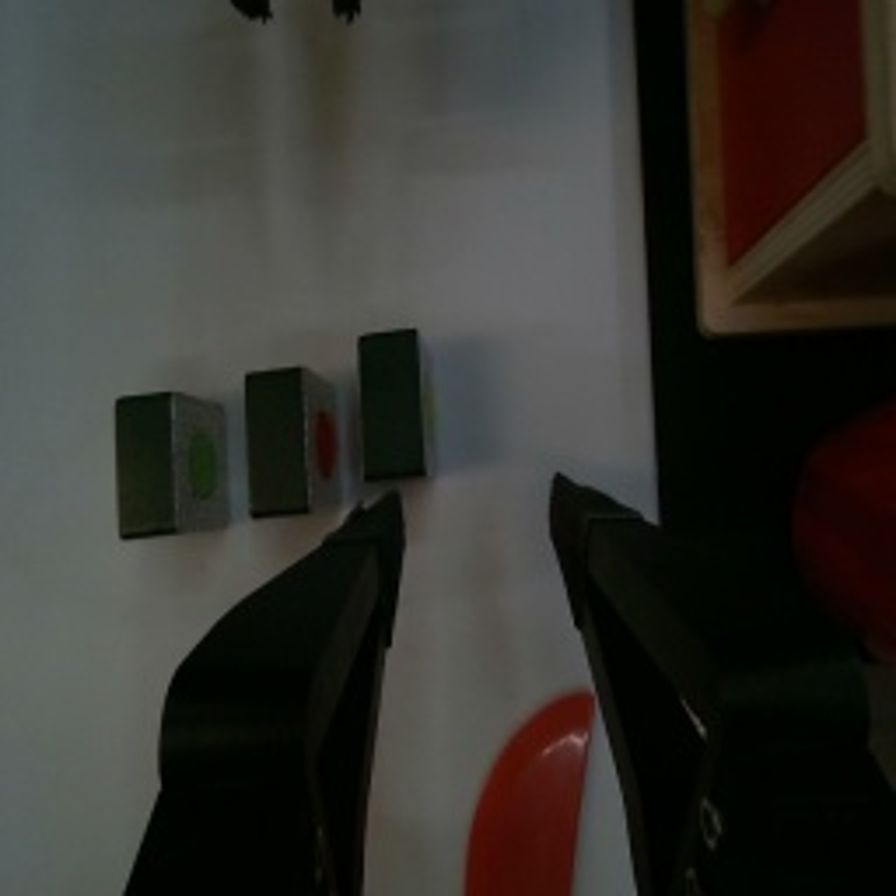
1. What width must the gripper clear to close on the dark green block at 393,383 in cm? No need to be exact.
2 centimetres
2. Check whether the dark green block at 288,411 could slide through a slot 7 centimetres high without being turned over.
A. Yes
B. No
A
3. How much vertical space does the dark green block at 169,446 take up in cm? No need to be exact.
3 centimetres
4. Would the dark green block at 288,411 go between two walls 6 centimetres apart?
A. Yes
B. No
A
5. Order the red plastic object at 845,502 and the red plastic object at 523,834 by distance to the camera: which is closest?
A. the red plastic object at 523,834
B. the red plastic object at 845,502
B
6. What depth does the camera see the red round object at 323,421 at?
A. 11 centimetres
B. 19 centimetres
B
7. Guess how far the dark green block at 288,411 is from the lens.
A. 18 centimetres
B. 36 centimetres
A
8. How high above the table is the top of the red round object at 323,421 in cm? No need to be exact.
2 centimetres
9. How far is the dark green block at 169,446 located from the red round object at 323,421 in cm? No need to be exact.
5 centimetres
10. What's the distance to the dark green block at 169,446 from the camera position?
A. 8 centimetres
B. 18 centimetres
B
